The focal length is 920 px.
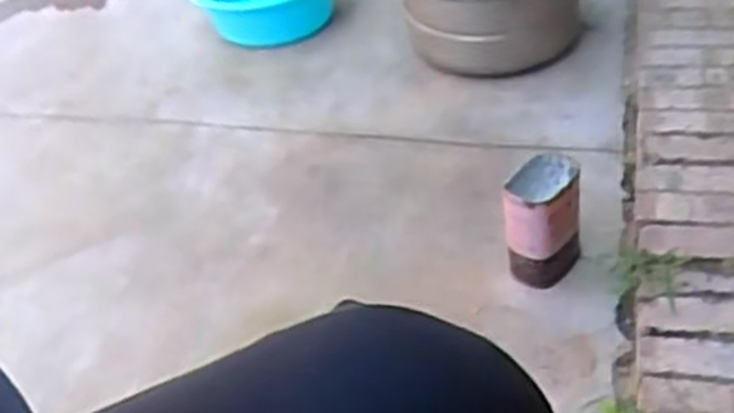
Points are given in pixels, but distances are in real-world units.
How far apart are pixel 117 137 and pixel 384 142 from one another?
1.363ft

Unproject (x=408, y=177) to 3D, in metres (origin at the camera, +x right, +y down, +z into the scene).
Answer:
(0.057, -0.040, 1.257)

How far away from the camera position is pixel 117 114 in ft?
4.952

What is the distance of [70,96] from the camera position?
5.084 ft

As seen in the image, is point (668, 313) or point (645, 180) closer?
point (668, 313)

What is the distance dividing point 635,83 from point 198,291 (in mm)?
680

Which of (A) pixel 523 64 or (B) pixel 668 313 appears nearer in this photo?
(B) pixel 668 313

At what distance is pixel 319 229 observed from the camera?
3.896ft

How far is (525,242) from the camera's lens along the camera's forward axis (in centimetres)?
103.0

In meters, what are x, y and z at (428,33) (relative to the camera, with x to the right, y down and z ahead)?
(0.101, -0.282, 1.496)

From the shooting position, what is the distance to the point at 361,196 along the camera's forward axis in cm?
125.4

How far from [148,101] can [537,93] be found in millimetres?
622

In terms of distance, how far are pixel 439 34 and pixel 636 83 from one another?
339 mm

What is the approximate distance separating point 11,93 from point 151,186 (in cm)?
41.7

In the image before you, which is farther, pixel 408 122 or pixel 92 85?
pixel 92 85

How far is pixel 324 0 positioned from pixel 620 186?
0.751 metres

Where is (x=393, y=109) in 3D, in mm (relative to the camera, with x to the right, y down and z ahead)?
(40, -145, 1382)

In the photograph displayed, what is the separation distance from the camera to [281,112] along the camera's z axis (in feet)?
4.726

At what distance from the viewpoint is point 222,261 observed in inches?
45.31

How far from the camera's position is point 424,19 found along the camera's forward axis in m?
1.482

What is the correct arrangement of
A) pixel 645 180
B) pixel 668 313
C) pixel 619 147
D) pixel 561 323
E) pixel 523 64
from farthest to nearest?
1. pixel 523 64
2. pixel 619 147
3. pixel 645 180
4. pixel 561 323
5. pixel 668 313

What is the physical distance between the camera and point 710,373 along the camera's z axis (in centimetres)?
88.8

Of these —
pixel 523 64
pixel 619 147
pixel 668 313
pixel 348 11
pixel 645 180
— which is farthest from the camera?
pixel 348 11
